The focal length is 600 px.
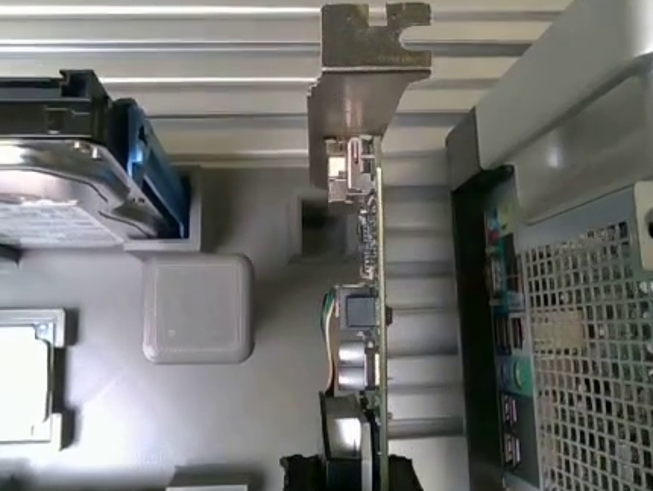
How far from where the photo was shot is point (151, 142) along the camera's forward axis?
7.25 inches

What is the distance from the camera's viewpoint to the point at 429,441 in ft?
0.98

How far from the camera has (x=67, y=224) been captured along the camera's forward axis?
226 mm

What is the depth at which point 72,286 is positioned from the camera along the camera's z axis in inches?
11.27

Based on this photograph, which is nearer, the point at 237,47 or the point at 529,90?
the point at 529,90

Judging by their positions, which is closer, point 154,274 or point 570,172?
point 154,274

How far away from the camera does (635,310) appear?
0.18 metres

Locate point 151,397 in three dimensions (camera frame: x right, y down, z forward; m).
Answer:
(-0.085, 0.073, 0.283)

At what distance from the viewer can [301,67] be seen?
1.055 ft

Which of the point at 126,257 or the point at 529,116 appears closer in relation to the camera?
the point at 529,116

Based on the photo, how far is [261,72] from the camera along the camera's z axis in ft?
1.05

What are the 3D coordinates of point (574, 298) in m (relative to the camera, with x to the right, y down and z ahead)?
(0.088, 0.019, 0.216)

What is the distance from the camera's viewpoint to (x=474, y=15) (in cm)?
33.5

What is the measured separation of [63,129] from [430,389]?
0.22 metres

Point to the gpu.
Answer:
(362, 291)

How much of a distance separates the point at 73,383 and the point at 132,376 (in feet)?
0.09

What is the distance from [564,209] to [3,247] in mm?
242

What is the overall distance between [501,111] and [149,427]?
213 millimetres
